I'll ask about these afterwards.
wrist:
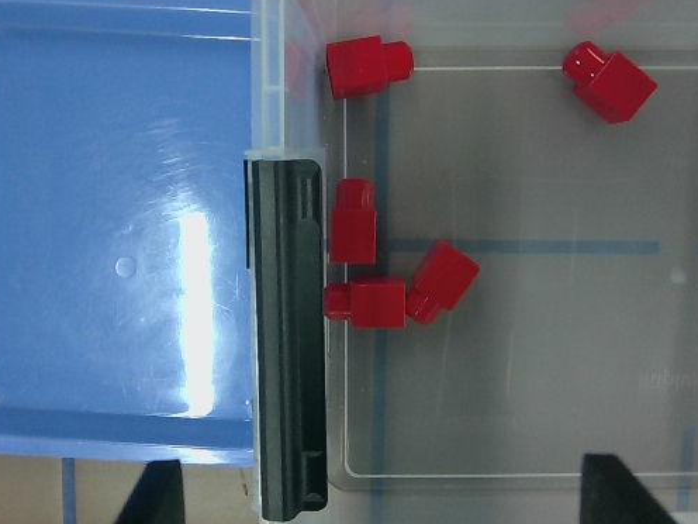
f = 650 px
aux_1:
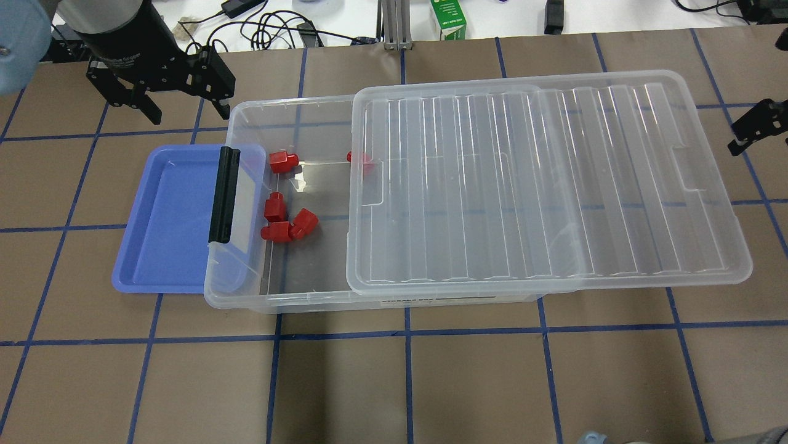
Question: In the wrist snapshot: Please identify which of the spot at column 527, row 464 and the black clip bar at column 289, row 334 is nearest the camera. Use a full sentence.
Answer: In the comparison between the spot at column 527, row 464 and the black clip bar at column 289, row 334, the closer to the camera is the black clip bar at column 289, row 334.

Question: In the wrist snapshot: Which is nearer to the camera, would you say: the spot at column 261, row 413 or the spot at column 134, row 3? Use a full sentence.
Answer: Looking at the spot at column 261, row 413 and the spot at column 134, row 3, the camera sits closer to the spot at column 261, row 413.

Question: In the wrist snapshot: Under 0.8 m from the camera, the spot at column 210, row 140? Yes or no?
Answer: Yes

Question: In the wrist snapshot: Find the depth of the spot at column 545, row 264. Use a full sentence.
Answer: Looking through the camera, the spot at column 545, row 264 is about 0.483 m away.

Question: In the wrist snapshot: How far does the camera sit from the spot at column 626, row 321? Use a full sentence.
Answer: Measured from the camera, the spot at column 626, row 321 is 0.490 m away.

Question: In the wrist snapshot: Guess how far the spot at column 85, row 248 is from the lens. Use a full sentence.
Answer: The spot at column 85, row 248 is at a depth of 0.473 m.

